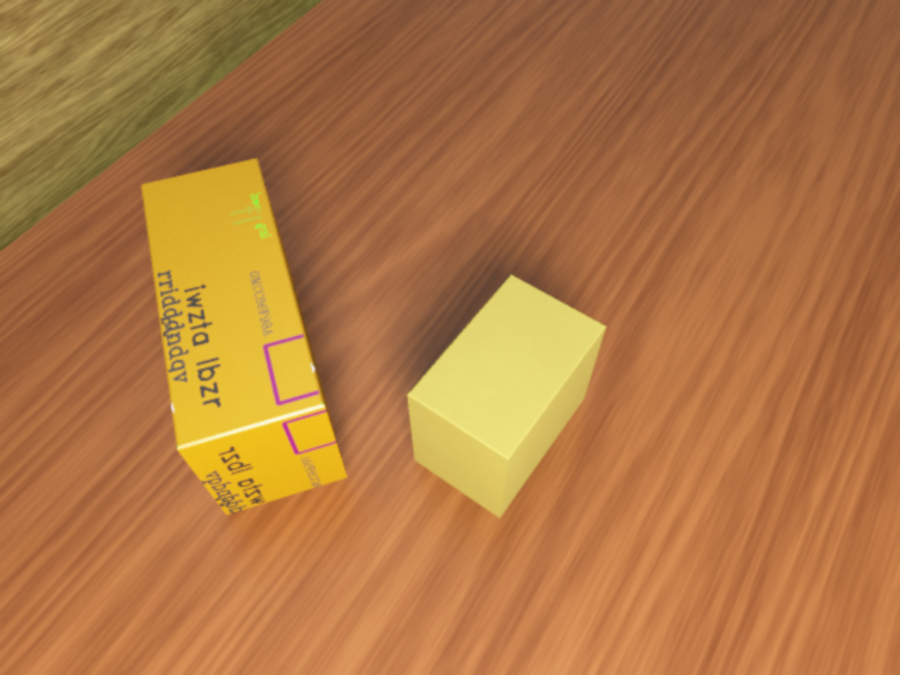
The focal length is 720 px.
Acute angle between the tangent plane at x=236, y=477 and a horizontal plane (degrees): 90
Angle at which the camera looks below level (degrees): 56
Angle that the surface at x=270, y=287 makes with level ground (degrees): 0
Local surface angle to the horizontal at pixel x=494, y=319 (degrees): 0
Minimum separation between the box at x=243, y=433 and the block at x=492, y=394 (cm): 3.1
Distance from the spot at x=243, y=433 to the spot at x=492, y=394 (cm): 9.3
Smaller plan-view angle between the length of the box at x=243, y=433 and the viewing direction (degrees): 18
